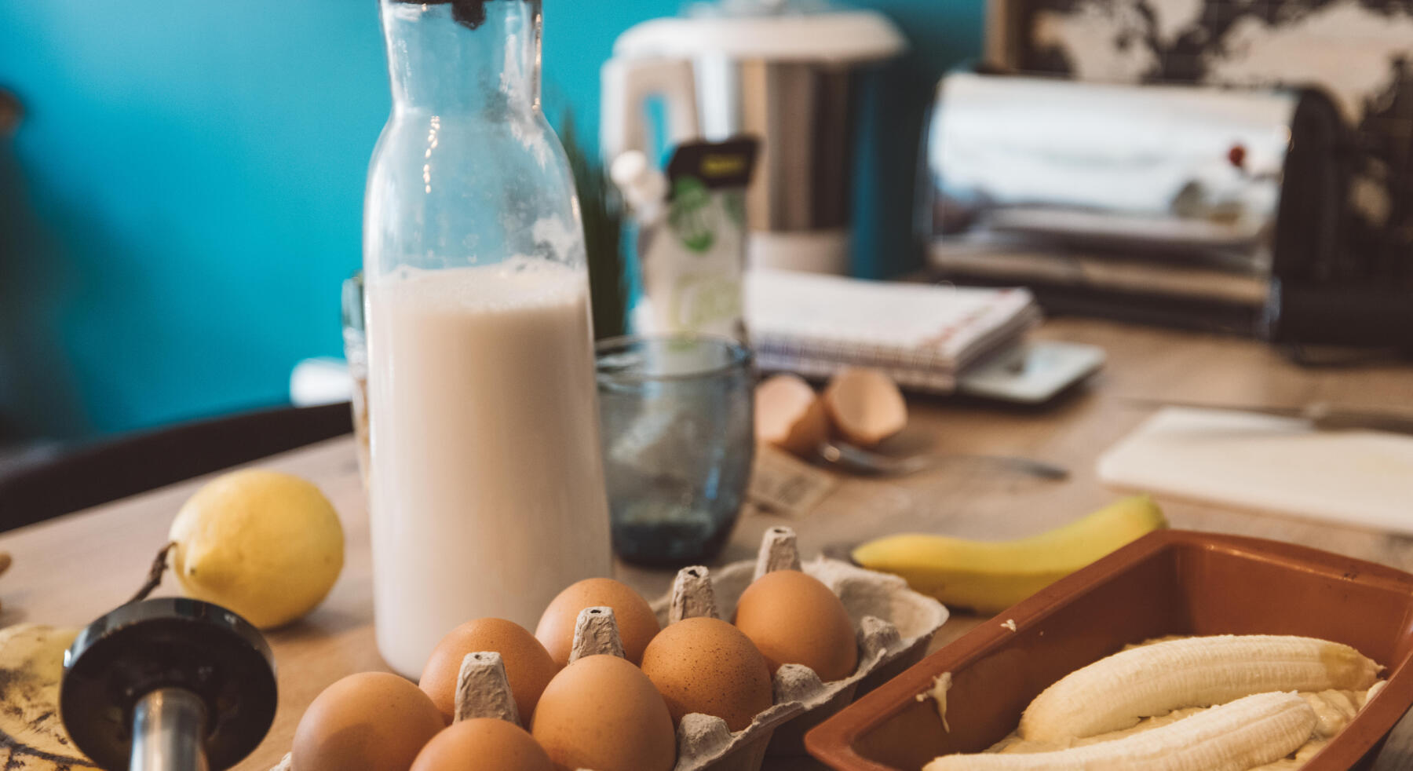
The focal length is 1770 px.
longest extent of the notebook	20.6 centimeters
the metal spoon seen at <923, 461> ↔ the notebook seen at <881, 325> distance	20.6 centimeters
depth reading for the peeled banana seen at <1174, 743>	63.9 centimeters
